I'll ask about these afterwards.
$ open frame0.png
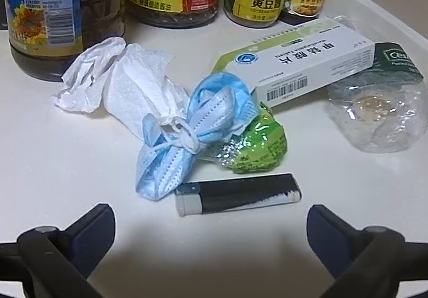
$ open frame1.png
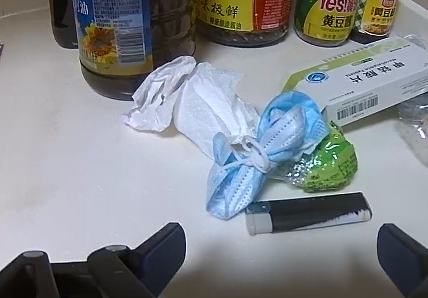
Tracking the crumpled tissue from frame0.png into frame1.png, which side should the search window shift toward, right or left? Right.
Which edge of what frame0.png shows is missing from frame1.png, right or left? Right.
